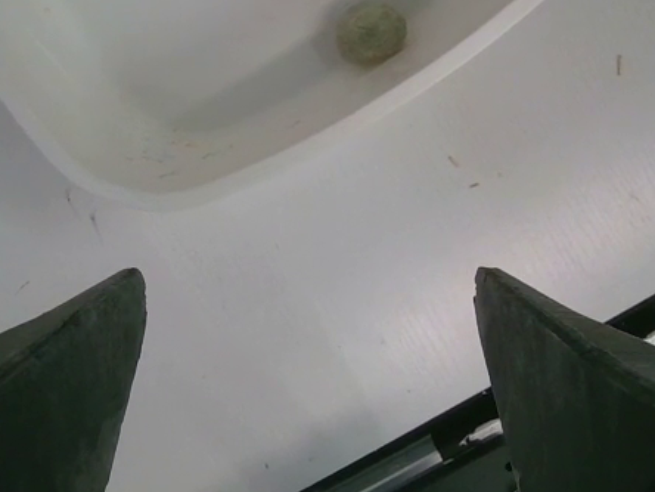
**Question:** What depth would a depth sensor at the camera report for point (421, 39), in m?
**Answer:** 0.294

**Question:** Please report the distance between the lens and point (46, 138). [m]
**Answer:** 0.238

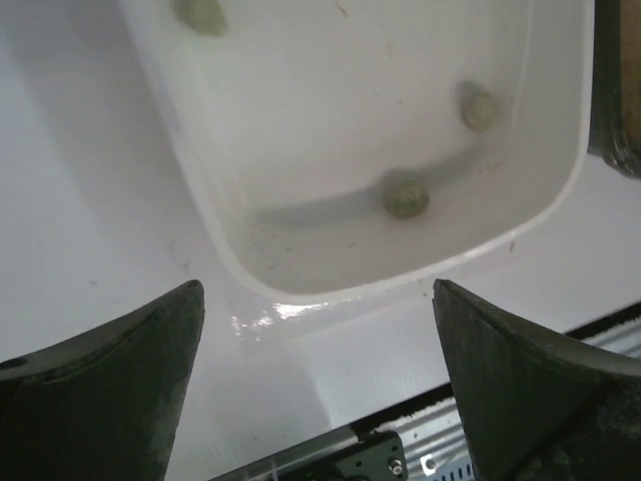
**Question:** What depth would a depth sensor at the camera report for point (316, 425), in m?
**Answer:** 0.378

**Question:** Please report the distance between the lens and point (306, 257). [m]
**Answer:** 0.299

